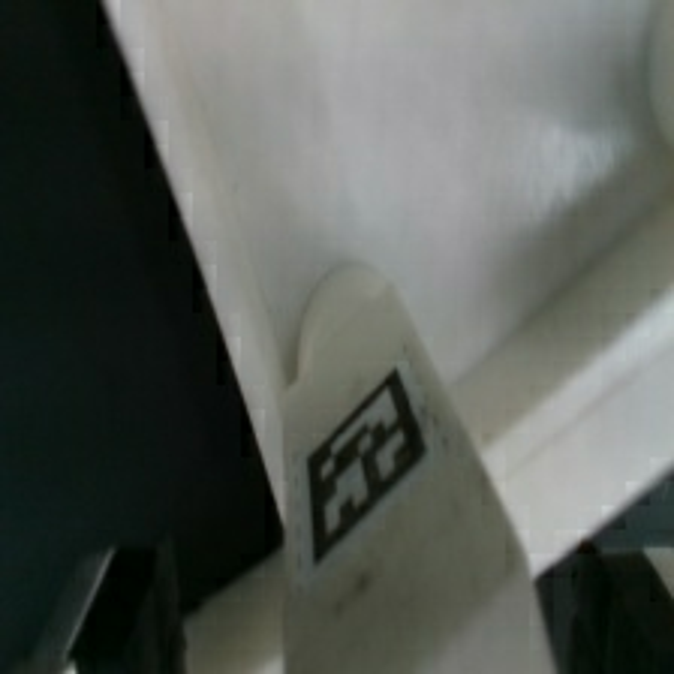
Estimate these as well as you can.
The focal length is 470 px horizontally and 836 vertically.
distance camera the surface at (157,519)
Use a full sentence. The distance between the lens and the surface at (157,519) is 15.0 centimeters.
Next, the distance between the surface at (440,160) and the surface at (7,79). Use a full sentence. Going straight from the surface at (440,160) to the surface at (7,79) covers 11.6 centimeters.
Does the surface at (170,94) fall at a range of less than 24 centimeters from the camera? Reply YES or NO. YES.
